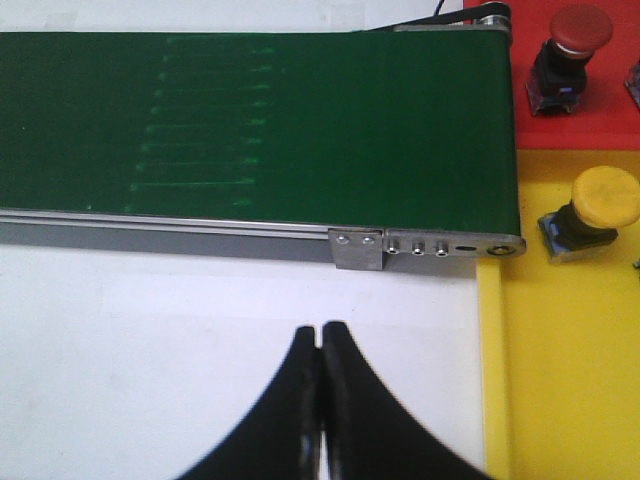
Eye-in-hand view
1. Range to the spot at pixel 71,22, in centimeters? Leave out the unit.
49.2
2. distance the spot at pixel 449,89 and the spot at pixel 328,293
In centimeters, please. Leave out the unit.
16.1
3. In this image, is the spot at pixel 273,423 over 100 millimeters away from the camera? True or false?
False.
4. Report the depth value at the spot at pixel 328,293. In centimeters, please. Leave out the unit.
35.4
